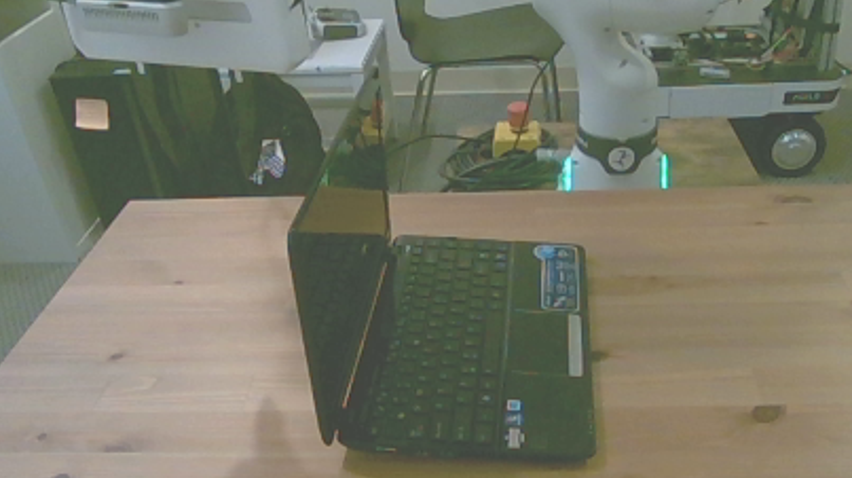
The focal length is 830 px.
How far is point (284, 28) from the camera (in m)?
0.622
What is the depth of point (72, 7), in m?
0.658
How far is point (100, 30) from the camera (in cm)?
66.6
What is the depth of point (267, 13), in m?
0.618
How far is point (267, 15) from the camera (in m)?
0.619
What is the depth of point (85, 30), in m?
0.669
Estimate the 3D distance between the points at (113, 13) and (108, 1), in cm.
1.0
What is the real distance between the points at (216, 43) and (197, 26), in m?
0.019
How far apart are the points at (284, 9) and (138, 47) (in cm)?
13.7
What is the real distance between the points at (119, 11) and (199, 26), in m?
0.071
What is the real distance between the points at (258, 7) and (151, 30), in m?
0.102
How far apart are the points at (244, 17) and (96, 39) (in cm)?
14.1
